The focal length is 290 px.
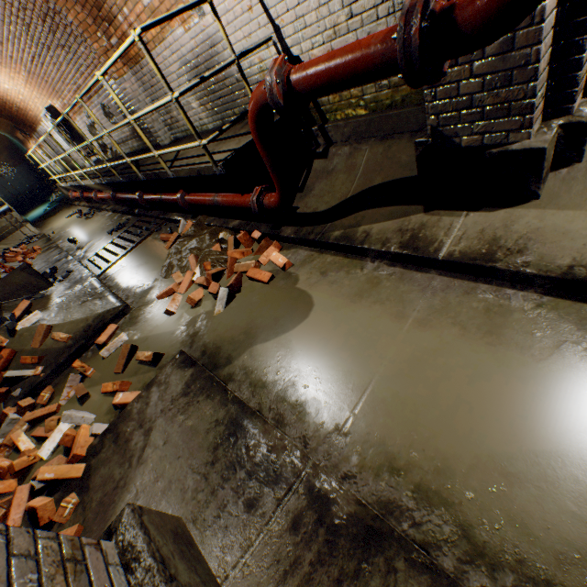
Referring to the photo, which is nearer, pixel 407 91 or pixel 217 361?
pixel 217 361

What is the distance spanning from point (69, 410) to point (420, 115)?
4.44 meters

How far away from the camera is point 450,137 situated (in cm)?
228

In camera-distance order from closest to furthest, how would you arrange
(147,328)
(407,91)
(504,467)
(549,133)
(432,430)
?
(504,467) < (432,430) < (549,133) < (407,91) < (147,328)

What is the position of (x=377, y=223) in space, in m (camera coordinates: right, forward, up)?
(0.80, 2.80, 0.67)

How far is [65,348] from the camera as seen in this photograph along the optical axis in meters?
3.67

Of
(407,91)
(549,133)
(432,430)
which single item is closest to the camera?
(432,430)

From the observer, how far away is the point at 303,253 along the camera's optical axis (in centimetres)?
322

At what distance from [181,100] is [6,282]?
435cm

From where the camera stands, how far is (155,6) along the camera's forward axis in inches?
157

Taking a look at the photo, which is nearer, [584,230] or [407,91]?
[584,230]

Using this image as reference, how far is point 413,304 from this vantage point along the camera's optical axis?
2178 mm

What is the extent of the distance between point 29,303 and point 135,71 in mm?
4439

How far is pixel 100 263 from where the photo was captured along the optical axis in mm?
5758

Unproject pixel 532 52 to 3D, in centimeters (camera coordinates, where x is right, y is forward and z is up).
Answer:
(138, 169, 139)

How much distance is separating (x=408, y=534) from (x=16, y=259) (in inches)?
415

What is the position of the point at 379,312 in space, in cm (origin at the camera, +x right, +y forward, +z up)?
(66, 226, -14)

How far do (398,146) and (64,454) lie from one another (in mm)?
4319

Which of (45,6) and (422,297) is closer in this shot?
(422,297)

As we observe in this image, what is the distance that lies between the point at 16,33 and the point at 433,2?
30.6ft

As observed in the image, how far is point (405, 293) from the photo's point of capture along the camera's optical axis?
7.47 ft

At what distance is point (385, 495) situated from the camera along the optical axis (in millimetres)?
1473

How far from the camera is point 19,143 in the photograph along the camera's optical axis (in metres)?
18.0
